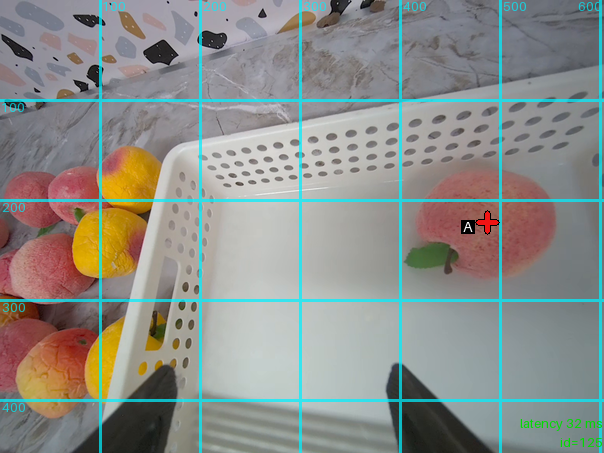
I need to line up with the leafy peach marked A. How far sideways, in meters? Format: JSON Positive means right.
{"right_m": 0.118}
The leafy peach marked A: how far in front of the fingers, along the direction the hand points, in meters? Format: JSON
{"answer_m": 0.076}
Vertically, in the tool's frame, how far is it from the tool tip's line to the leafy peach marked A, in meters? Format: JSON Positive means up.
{"up_m": 0.024}
